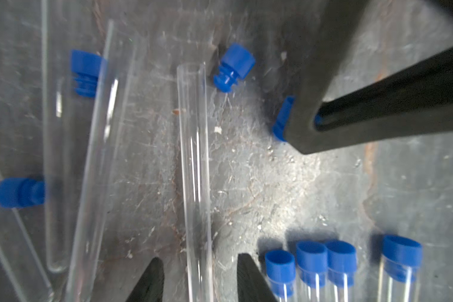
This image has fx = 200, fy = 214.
From this photo, how wide is the blue stopper at (238, 61)? Answer: 1.5cm.
Tell me the distance from the camera to the test tube at (402, 257). Answer: 10.6cm.
